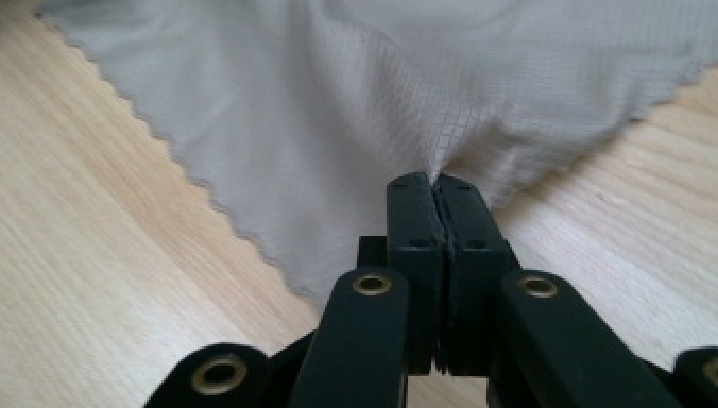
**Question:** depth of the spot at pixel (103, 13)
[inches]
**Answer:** about 8.3 inches

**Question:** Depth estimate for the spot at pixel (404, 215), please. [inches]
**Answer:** about 3.5 inches

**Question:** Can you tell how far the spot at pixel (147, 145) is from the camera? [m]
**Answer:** about 0.178 meters

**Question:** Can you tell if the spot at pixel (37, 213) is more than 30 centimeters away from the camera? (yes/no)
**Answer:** no

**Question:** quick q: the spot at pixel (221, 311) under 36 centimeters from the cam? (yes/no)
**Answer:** yes

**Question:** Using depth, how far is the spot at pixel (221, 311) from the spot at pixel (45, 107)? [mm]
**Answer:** about 120 millimeters

